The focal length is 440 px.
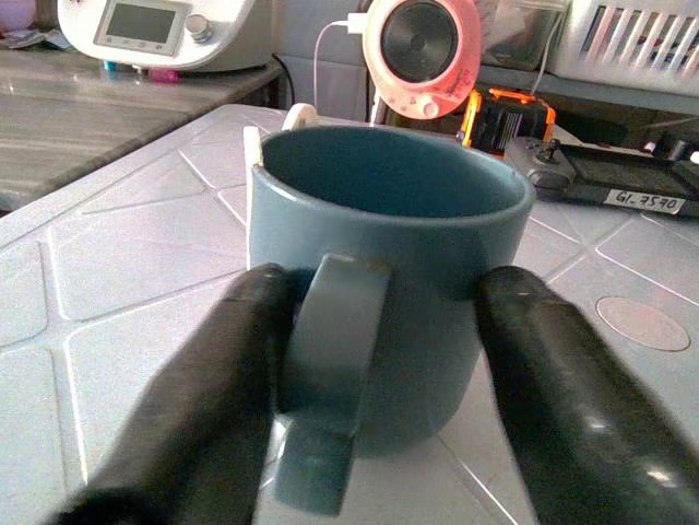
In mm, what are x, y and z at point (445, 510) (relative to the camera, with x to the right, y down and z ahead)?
(28, 76, 131)

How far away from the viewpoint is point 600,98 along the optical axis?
20.70 inches

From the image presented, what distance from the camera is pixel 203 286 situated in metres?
0.218

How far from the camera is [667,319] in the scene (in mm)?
244

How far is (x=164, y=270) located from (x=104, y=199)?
0.338 feet

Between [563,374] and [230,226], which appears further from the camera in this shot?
[230,226]

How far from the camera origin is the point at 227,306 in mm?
78

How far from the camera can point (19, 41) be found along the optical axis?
705 millimetres

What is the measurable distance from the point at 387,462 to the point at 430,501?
0.058ft

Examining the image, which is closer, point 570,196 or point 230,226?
point 230,226

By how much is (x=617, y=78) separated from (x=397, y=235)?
1.811 feet

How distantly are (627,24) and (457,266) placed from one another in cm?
53.7

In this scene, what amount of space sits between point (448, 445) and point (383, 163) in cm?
10.2

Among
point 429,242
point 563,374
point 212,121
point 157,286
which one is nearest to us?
point 563,374

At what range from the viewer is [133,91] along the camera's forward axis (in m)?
0.545

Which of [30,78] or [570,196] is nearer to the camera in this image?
[570,196]

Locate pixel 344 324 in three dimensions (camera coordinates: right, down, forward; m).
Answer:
(-0.001, 0.011, 0.074)

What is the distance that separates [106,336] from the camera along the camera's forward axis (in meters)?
0.180

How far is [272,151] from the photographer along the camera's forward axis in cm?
13.5

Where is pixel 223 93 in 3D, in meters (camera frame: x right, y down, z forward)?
(-0.169, -0.215, 0.588)

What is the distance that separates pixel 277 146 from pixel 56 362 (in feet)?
0.386

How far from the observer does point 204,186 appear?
329 millimetres

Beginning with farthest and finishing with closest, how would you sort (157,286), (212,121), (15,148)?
(212,121), (15,148), (157,286)
